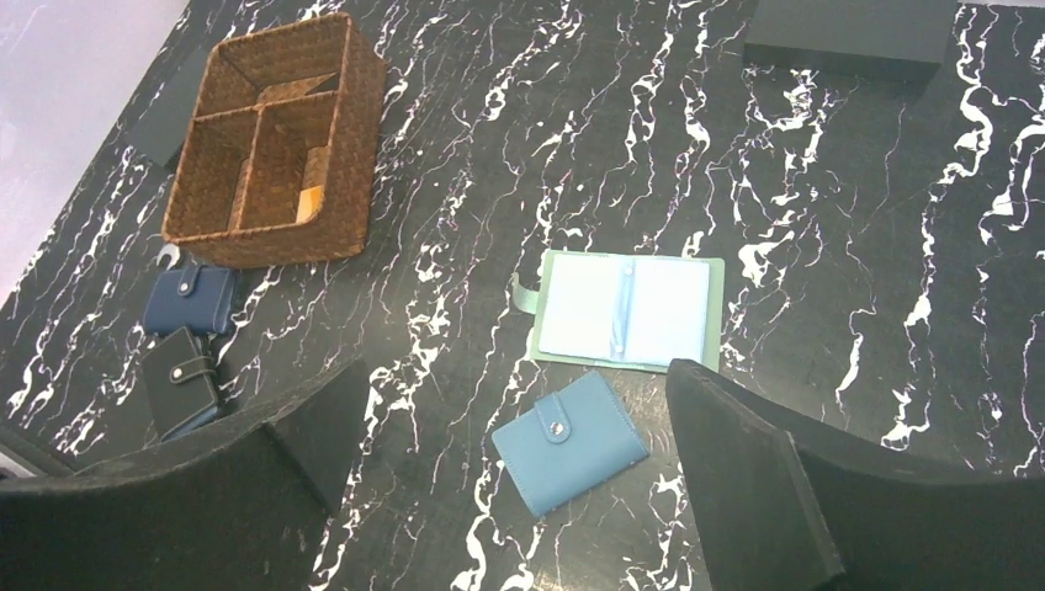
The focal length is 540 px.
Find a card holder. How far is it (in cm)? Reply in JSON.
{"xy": [571, 440], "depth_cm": 42.5}
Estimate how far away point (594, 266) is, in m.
0.483
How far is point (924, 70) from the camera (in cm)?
45.3
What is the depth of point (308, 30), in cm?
59.6
